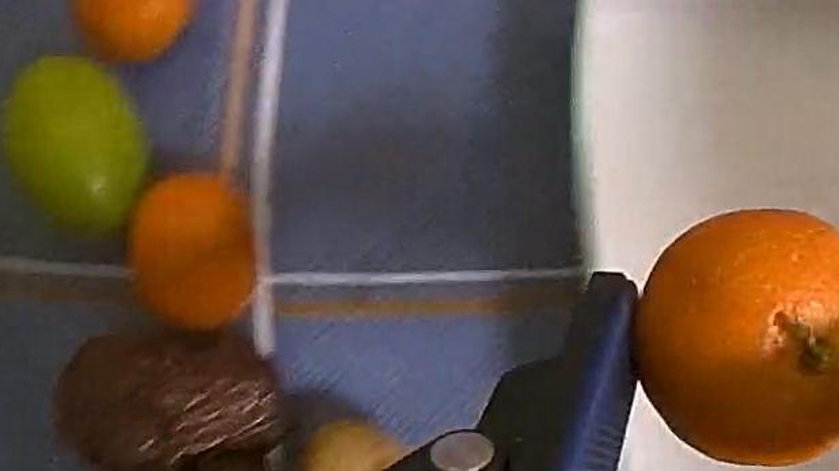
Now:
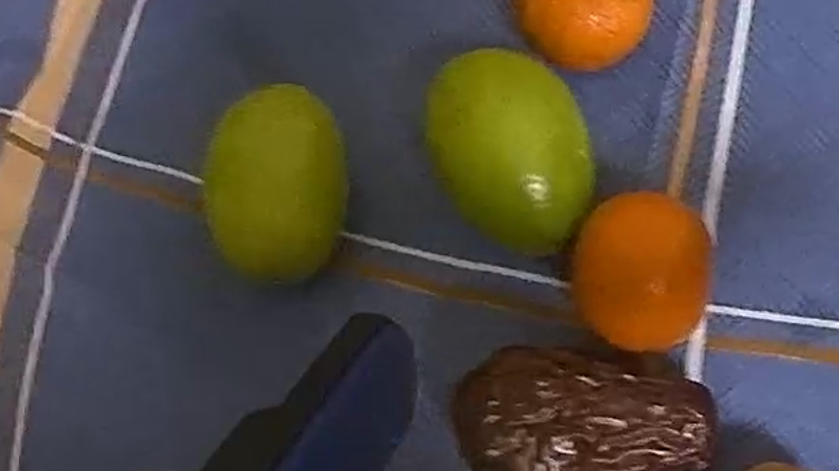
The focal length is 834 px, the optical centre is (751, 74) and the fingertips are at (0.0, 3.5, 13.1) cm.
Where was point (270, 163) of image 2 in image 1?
out of view
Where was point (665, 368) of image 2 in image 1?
[235, 342]
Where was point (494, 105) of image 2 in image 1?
[53, 110]
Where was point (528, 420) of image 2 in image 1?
[115, 408]
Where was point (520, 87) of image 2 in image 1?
[75, 89]
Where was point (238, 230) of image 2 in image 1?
out of view
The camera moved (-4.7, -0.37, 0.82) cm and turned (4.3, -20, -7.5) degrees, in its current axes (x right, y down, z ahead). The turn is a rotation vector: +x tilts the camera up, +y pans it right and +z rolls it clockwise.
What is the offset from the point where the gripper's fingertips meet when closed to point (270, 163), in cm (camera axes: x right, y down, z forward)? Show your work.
Match in image 1: out of view, so can't triangulate
Depth ~ 17.3 cm
Right of the camera ~ -11.4 cm
Down from the camera ~ 2.1 cm
Offset = (right, down, depth) - fingertips = (-11.4, 2.1, 17.3) - (0.0, 3.5, 13.1) = (-11.4, -1.4, 4.2) cm
Between the fingers? no
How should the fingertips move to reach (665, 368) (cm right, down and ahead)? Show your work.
Match in image 1: (235, 342)
Lens distortion: too large to triangulate
Depth ~ 18.5 cm
Right of the camera ~ -2.0 cm
Down from the camera ~ 6.8 cm
Offset = (right, down, depth) - fingertips = (-2.0, 6.8, 18.5) - (0.0, 3.5, 13.1) = (-2.0, 3.3, 5.4) cm
Between the fingers? no
